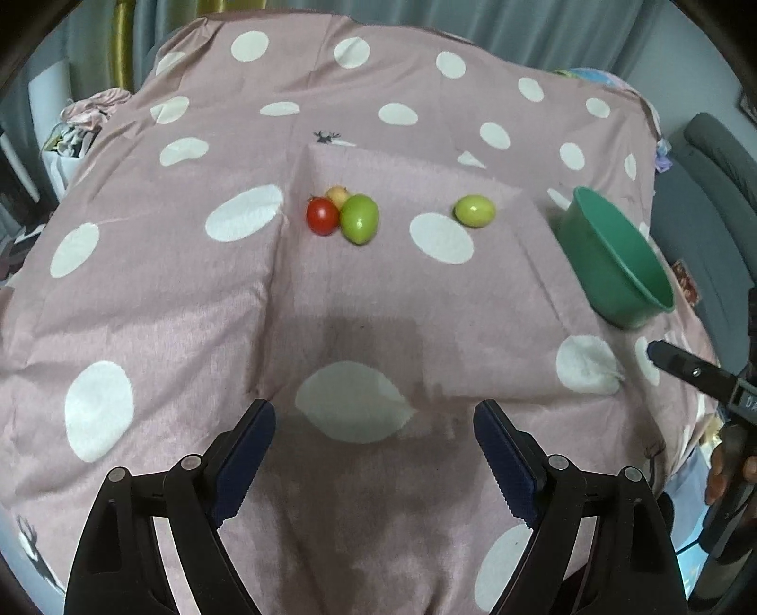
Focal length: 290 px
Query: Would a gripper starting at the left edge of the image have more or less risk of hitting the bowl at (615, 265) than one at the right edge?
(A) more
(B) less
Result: (B)
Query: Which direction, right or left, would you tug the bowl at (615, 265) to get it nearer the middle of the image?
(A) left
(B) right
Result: (A)
